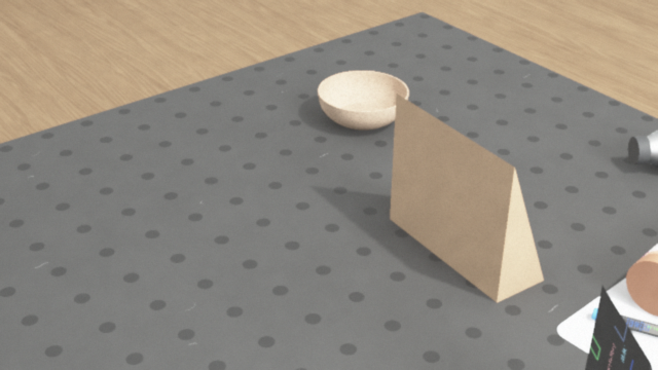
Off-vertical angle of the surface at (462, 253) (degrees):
0 degrees
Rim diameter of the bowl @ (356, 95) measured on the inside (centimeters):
10.3 cm
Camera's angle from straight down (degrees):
57 degrees
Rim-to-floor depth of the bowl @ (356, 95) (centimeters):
3.4 cm
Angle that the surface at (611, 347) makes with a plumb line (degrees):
0 degrees
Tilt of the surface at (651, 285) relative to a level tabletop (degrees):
90 degrees
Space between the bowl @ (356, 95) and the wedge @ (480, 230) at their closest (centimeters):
13.6 cm
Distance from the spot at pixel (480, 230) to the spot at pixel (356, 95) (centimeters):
36.9 cm
